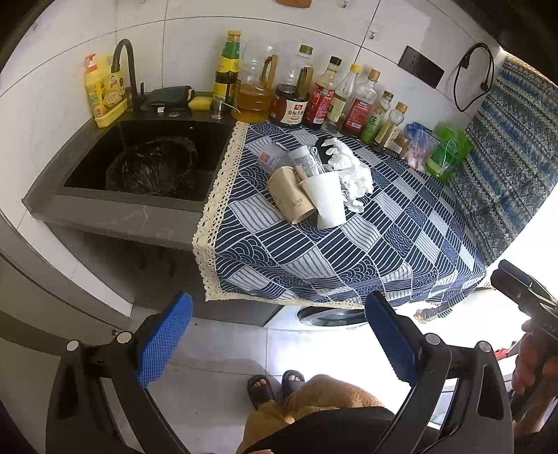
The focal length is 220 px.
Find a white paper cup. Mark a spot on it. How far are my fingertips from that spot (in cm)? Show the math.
Where the fingertips would meet: pixel (279, 289), depth ≈ 13.1 cm
White paper cup: pixel (326, 201), depth ≈ 35.0 cm
Ahead = object depth - fingertip depth = 35.0 - 13.1 = 21.9 cm
Right of the fingertips ≈ 7.8 cm
Down from the fingertips ≈ -8.8 cm
Straight-line distance = √(ahead² + right² + down²) = √(21.9² + 7.8² + (-8.8)²) = 24.9 cm
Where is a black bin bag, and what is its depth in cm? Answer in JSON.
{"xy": [153, 167], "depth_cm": 56.7}
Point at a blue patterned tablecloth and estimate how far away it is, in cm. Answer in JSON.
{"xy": [348, 252], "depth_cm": 38.1}
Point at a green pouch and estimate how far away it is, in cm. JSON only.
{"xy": [449, 153], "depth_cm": 60.7}
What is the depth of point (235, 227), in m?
0.36
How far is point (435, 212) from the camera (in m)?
0.54
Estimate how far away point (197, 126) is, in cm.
53.4
